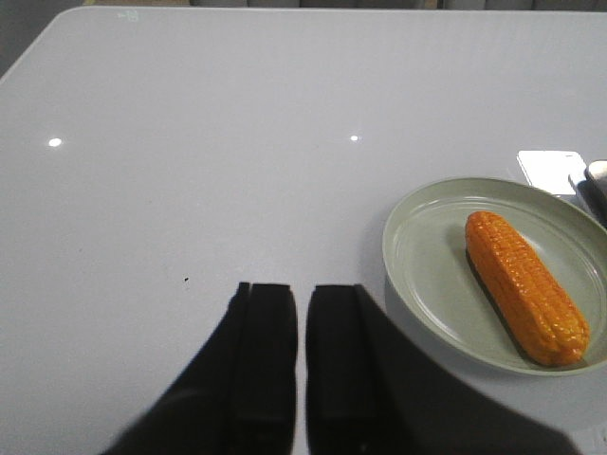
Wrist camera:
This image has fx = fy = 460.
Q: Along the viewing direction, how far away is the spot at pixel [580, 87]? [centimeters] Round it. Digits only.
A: 62
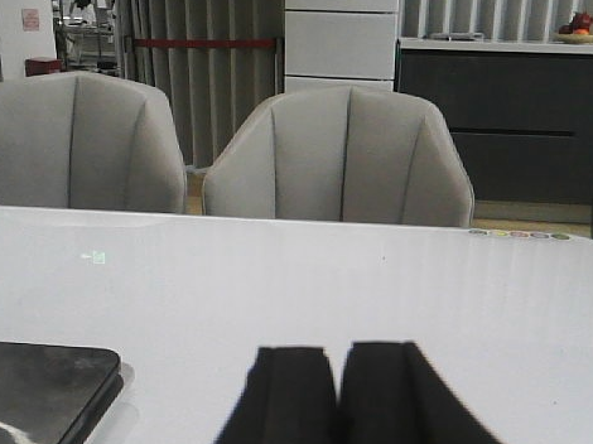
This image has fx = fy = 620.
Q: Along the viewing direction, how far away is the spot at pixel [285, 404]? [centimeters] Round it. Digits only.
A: 9
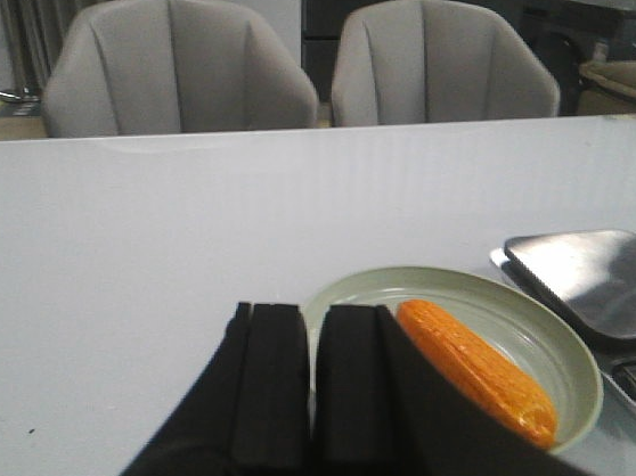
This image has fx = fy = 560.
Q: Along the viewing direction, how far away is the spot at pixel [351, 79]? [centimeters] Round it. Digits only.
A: 111
